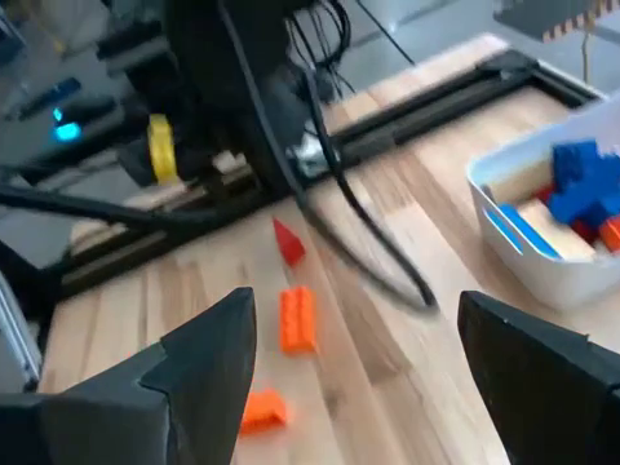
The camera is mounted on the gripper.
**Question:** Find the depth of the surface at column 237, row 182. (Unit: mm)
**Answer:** 615 mm

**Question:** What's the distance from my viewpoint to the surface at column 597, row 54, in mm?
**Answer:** 1983 mm

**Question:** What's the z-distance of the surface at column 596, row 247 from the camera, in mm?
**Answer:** 351 mm

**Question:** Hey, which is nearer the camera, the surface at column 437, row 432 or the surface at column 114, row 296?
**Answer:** The surface at column 437, row 432

